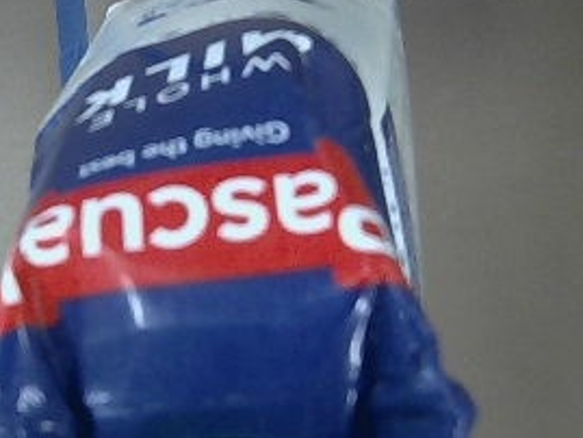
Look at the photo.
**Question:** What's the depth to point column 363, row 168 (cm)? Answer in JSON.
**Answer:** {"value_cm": 14.7}

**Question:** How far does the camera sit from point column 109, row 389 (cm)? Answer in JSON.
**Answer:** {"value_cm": 12.2}

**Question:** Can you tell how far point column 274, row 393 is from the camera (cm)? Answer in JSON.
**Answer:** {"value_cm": 12.2}

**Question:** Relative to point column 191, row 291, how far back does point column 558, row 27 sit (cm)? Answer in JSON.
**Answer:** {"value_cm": 23.2}

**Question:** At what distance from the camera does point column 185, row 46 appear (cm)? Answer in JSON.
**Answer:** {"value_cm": 16.8}

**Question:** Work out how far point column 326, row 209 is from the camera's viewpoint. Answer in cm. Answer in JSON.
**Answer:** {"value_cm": 13.1}

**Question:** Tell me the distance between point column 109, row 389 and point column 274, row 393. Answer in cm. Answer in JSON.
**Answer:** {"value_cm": 2.0}

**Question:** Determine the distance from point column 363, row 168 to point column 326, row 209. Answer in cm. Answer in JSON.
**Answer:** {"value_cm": 1.8}

